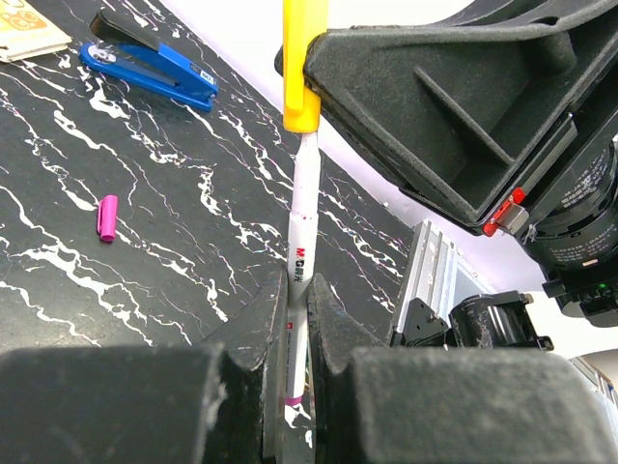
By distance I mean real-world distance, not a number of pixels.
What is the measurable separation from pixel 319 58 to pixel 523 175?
0.084m

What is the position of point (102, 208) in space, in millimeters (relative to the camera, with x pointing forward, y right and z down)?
(327, -173, -22)

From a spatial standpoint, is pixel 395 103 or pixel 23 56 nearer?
pixel 395 103

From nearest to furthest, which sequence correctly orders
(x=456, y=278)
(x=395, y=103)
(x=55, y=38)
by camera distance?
(x=395, y=103) < (x=55, y=38) < (x=456, y=278)

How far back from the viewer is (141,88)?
0.442m

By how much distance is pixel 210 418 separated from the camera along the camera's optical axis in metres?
0.030

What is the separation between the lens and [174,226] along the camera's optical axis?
36.9 cm

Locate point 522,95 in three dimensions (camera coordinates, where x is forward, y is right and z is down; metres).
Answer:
(0.134, 0.079, -0.050)

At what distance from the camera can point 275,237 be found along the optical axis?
44.1cm

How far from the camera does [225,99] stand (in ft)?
1.725

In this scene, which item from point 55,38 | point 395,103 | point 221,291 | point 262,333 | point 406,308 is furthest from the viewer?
point 406,308

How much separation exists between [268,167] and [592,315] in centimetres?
37.6

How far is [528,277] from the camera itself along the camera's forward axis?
664mm

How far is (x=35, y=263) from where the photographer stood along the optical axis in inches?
11.05

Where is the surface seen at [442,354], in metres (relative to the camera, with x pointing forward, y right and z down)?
(0.035, 0.013, 0.011)

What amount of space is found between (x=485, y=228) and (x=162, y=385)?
13.1 cm

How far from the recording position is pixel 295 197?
12.7cm

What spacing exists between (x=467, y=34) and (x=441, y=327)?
1.552 ft

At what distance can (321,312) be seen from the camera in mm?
102

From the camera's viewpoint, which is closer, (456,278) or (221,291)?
(221,291)

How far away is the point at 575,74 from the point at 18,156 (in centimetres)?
38.2

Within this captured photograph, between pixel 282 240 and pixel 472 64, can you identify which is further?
pixel 282 240

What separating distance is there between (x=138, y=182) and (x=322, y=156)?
30.3 centimetres
